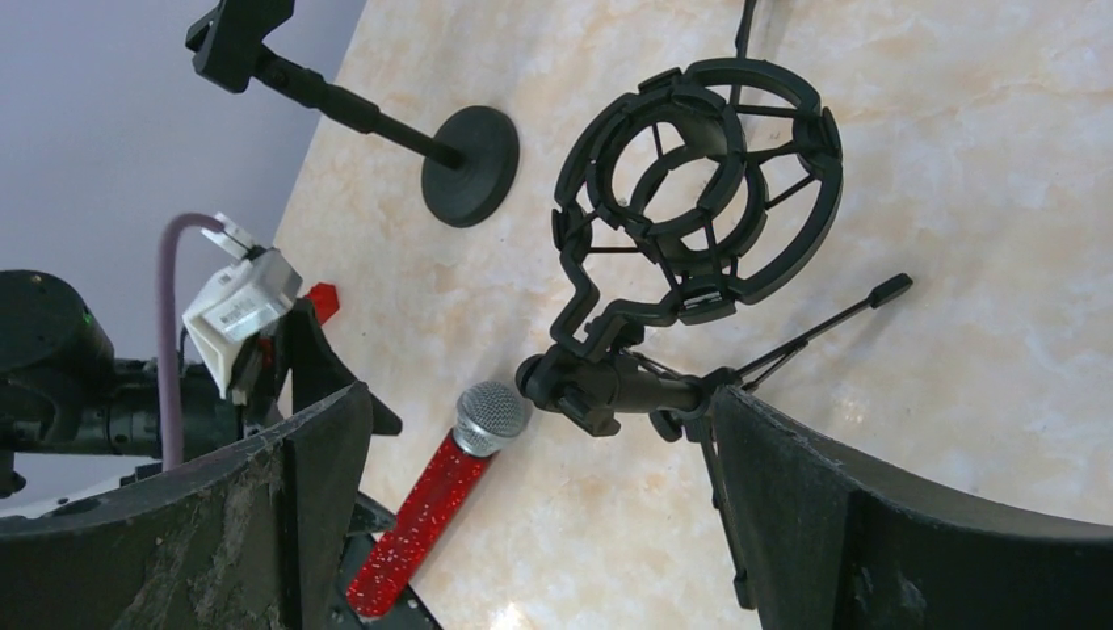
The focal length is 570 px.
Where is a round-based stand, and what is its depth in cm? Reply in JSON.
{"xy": [465, 190], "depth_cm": 49.1}
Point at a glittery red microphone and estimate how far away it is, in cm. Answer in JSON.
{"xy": [488, 406], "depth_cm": 40.4}
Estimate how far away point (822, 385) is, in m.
0.317
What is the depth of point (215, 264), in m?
0.732
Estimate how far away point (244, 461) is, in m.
0.091
